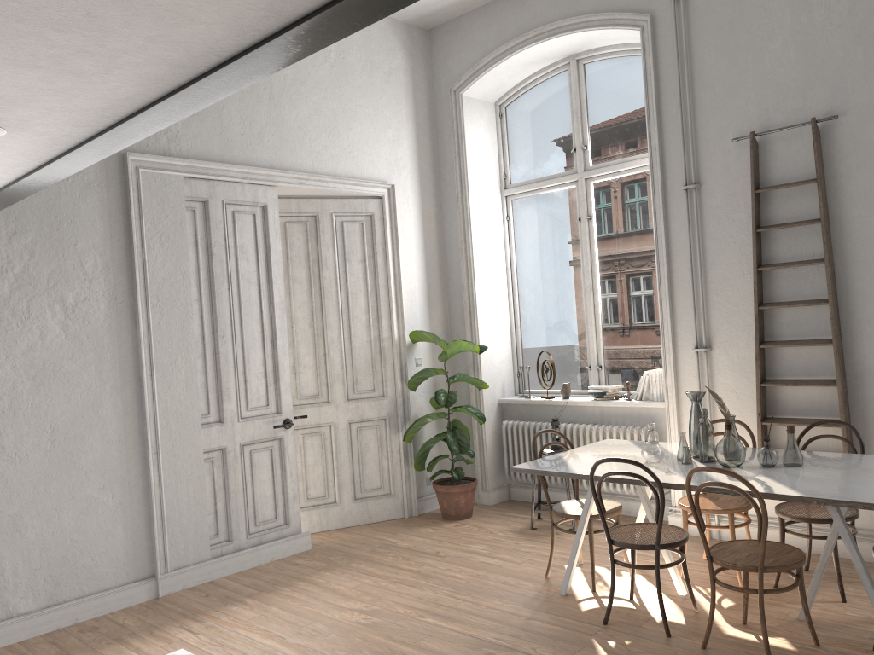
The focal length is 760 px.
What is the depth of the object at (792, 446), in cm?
402.4
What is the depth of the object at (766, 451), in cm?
403.9
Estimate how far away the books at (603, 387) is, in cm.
636.8
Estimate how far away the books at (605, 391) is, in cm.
636.8
